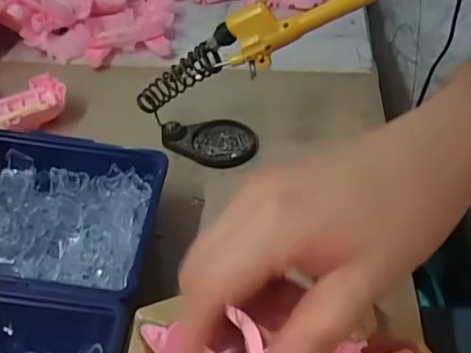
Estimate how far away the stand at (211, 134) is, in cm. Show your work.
Edges: (174, 64), (238, 166)
Real size ≈ 11.3 cm
Size in the image = √((238 - 174)² + (166 - 64)²) = 120 px
Focal length ≈ 470 px
Distance = focal length · real size / size in the image = 470 · 11.3 / 120 = 44.3 cm
